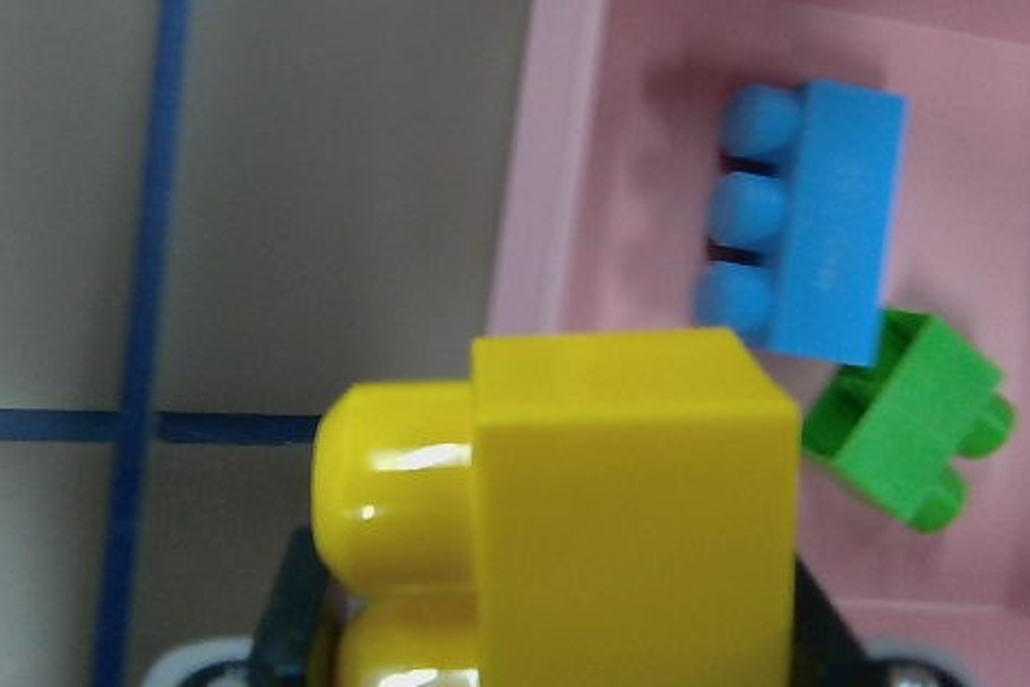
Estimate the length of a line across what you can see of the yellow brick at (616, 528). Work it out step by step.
Actual size ≈ 6.1 cm
Endpoints: (313, 528), (794, 528)
Apparent size = 794 - 313 = 481 px
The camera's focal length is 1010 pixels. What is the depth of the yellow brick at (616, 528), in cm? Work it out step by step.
Depth = focal length * actual size / apparent size = 1010 * 6.1 / 481 = 12.8 cm
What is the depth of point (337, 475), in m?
0.14
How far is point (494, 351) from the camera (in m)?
0.14
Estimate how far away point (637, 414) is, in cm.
12.1
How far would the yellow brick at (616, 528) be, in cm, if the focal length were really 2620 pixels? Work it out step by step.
Depth = focal length * actual size / apparent size = 2620 * 6.1 / 481 = 33.2 cm
